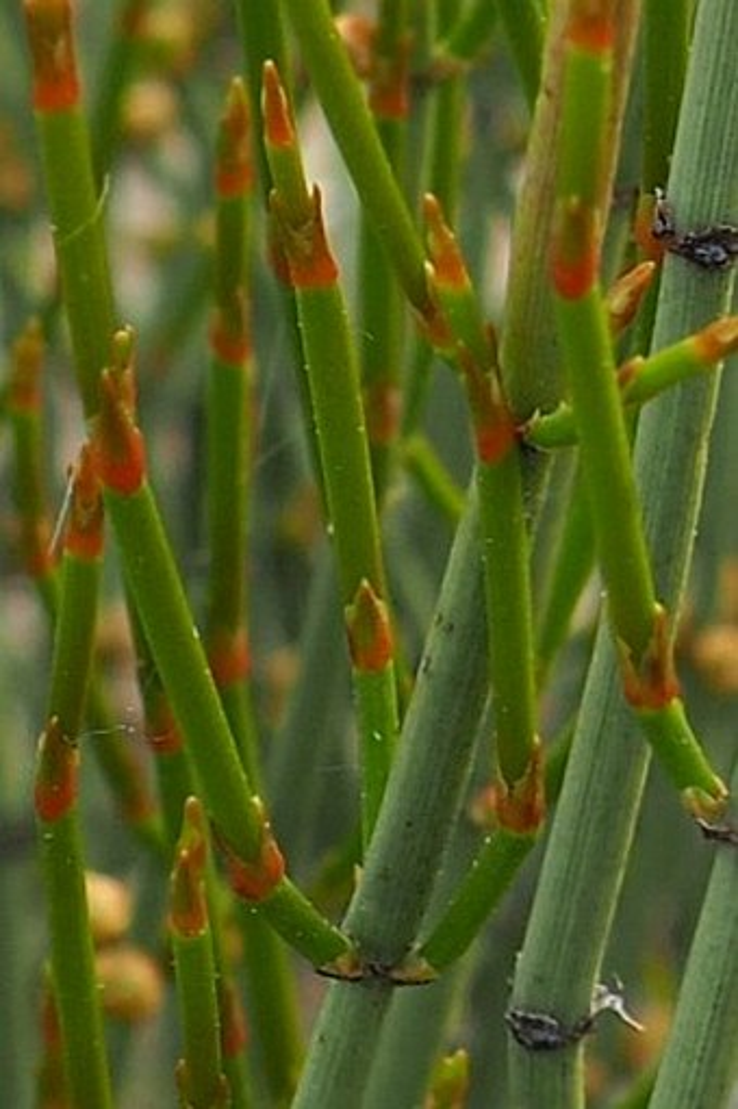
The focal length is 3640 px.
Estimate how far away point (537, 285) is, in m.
0.159
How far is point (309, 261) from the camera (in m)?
0.159
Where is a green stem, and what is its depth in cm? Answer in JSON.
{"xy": [207, 717], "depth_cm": 16.2}
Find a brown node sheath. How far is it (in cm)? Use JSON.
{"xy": [118, 435], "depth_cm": 15.8}
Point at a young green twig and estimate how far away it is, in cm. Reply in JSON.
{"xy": [337, 450], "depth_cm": 16.2}
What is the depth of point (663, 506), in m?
0.163
